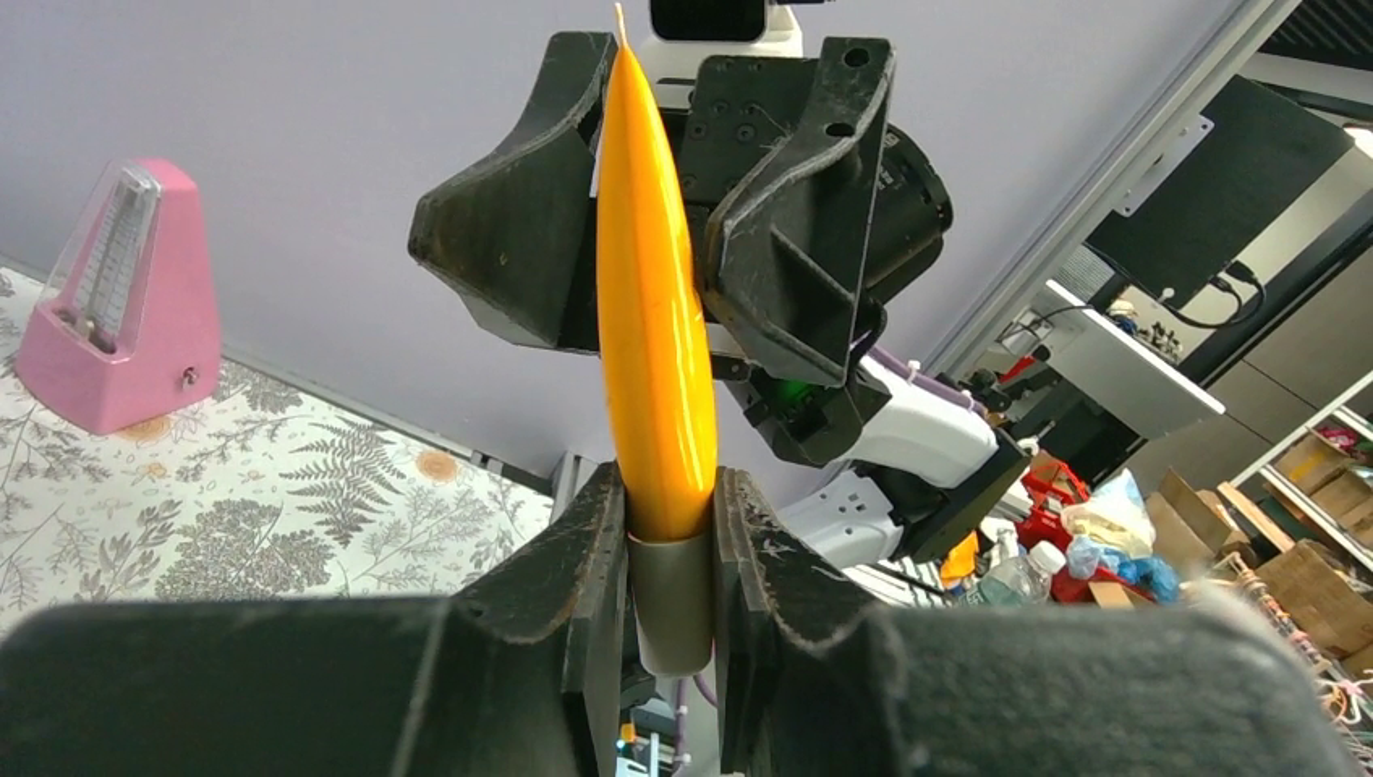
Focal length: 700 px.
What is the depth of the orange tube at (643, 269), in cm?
12.3
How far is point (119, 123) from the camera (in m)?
0.61
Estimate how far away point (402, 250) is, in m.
0.68
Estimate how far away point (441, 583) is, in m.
0.58
